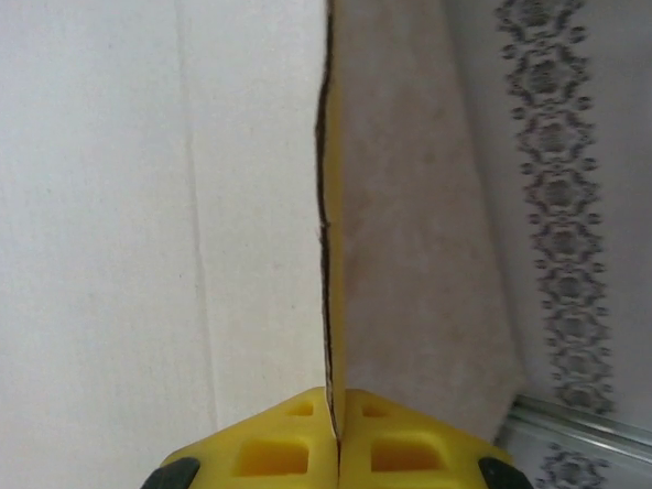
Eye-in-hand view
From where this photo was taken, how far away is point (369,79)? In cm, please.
Roughly 32.4 cm.
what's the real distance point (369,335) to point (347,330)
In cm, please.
Roughly 2.7 cm.
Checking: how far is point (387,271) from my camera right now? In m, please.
Roughly 0.353 m.
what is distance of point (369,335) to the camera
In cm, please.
Roughly 34.1 cm.
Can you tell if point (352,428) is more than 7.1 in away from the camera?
No.
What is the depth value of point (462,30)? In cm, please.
Roughly 41.2 cm.
